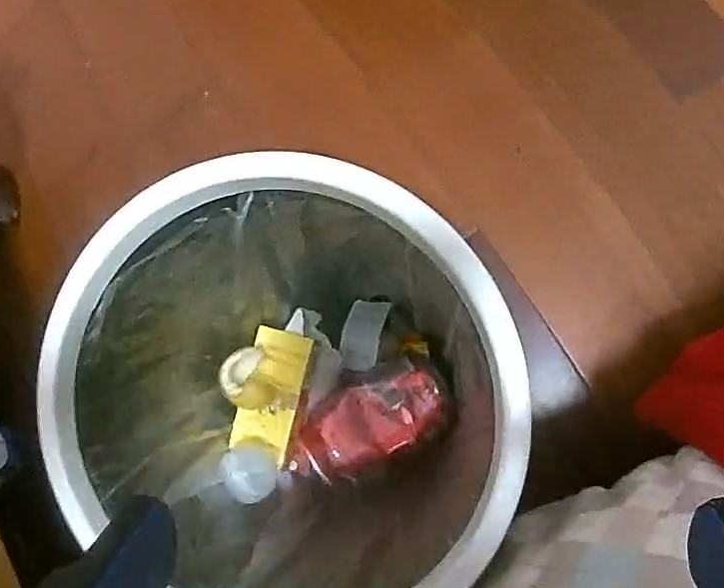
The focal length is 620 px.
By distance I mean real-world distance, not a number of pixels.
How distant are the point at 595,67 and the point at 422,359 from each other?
347mm

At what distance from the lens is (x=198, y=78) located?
62.8 cm

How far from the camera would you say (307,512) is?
426 millimetres

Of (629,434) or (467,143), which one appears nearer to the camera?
(629,434)

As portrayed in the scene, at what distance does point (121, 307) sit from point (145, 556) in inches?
10.01

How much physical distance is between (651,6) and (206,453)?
61.2 centimetres

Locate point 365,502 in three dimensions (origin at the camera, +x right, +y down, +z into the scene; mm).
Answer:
(1, 148, 420)

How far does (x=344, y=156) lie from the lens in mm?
586

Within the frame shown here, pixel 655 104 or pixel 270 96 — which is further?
pixel 270 96

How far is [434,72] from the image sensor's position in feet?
1.915

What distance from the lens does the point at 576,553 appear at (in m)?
0.231

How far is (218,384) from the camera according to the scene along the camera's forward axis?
455 millimetres

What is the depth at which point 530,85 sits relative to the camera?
0.566 meters

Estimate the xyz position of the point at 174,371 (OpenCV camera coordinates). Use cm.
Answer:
(-12.8, 5.1, 40.1)

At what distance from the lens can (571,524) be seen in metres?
0.262

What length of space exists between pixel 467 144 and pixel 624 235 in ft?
0.561

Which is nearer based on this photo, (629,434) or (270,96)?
(629,434)
